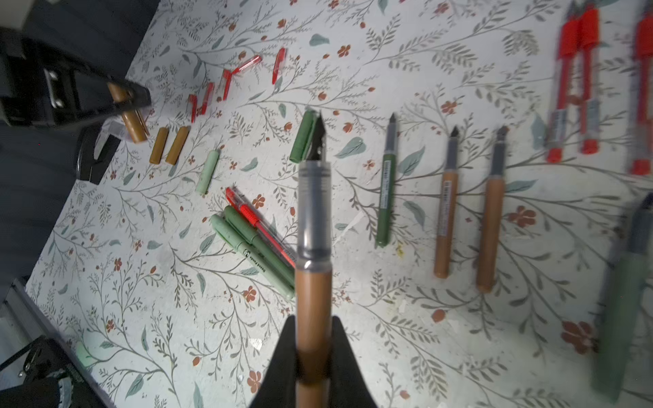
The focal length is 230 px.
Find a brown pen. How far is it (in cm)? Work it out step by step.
Location: (495, 187)
Edge pixels: (484, 293), (501, 127)
Size in the image = √((501 - 484)² + (293 - 127)²) = 167 px
True size ≈ 12.8 cm
Depth = focal length × true size / size in the image = 230 × 12.8 / 167 = 17.6 cm
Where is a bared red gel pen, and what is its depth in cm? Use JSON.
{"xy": [568, 48], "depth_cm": 18.2}
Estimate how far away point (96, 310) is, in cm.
33.4
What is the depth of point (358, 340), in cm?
19.3
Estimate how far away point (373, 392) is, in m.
0.18
